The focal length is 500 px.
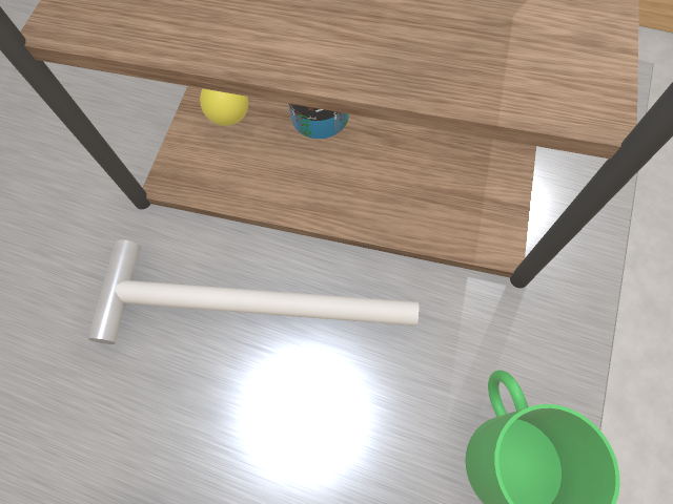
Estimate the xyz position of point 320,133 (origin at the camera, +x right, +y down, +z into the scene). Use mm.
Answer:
(-19, -140, 586)

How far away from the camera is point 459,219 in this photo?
553 mm

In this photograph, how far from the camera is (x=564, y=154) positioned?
1.959ft

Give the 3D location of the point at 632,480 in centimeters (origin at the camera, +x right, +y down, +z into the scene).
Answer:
(72.3, 55.8, 121.2)

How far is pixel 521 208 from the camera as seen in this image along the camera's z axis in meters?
0.556

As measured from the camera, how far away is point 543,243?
17.47 inches

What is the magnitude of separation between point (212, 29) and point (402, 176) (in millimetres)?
281

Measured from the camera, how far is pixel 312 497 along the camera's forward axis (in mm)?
463

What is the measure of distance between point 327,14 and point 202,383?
1.199ft

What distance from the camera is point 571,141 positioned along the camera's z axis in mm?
320

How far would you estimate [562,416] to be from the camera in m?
0.402

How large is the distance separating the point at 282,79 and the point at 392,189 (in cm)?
25.3

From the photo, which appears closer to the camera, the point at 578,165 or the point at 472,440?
the point at 472,440

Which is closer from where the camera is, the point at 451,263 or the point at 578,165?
the point at 451,263

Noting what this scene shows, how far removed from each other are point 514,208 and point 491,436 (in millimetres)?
263

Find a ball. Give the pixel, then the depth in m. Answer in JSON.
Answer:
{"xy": [223, 106], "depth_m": 0.569}

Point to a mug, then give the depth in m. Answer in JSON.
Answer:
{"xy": [539, 454], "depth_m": 0.467}

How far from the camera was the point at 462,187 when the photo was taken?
569 mm

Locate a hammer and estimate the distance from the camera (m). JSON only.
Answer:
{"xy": [227, 299], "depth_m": 0.515}

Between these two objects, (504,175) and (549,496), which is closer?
(549,496)
